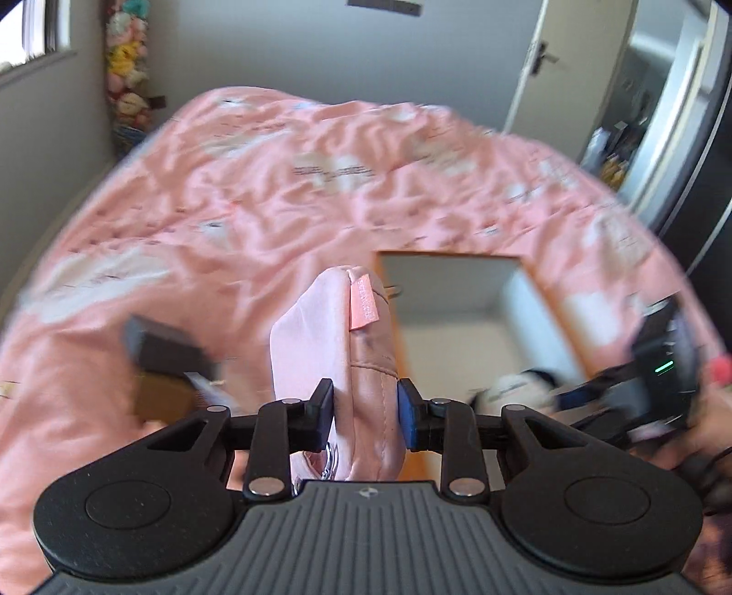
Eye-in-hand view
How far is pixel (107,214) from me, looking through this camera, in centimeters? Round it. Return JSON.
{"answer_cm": 47}
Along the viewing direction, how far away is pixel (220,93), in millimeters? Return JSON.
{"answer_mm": 955}
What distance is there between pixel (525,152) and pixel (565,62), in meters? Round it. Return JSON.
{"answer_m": 1.36}
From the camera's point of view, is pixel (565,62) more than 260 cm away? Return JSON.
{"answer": false}
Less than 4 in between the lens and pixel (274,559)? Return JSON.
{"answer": true}
